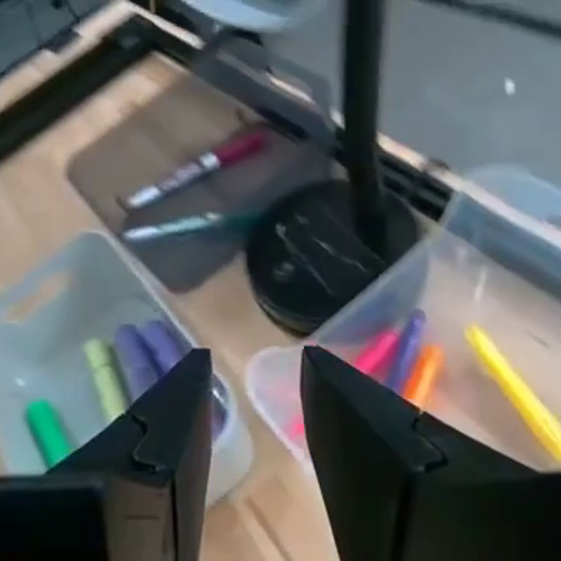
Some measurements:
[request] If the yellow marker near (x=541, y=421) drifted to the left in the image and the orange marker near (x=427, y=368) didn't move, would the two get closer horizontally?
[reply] Yes.
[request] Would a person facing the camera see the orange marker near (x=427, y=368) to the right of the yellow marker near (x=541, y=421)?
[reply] Yes.
